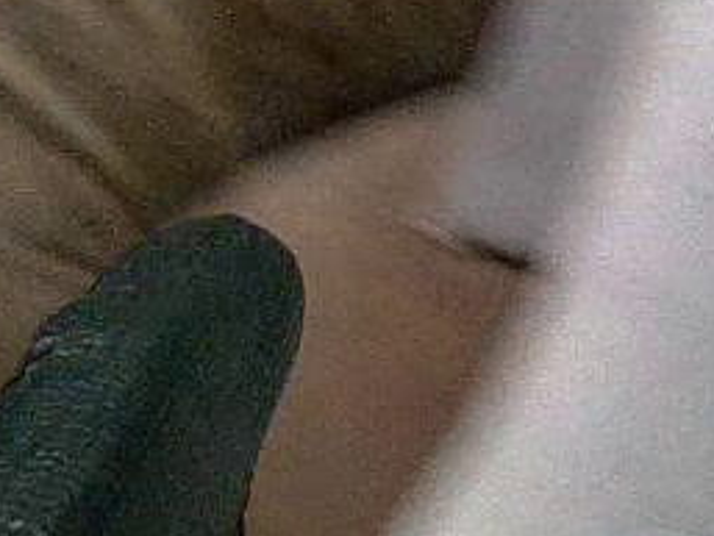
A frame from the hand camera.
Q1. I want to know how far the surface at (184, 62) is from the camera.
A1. About 25 inches from the camera.

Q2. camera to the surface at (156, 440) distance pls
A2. 3 inches from the camera.

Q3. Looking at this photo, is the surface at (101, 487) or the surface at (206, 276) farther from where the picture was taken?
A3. The surface at (206, 276) is the farther one.

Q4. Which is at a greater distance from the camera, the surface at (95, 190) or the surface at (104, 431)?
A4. The surface at (95, 190), by depth.

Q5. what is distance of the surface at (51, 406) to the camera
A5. Estimated at 3 inches.

